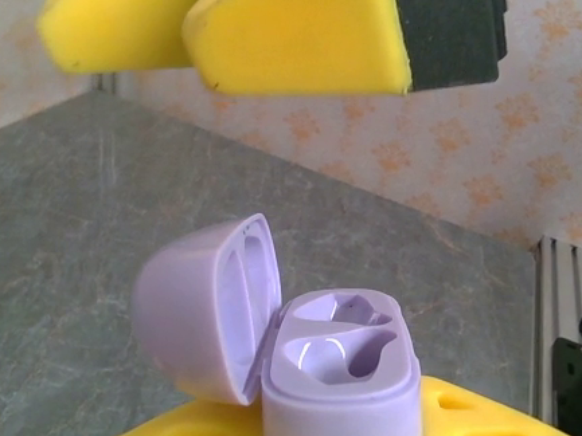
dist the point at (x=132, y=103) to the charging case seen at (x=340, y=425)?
0.833 m
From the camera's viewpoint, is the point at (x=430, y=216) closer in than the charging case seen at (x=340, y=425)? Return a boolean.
False
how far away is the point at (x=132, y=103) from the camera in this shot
0.830 m
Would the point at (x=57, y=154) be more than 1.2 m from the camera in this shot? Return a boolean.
False
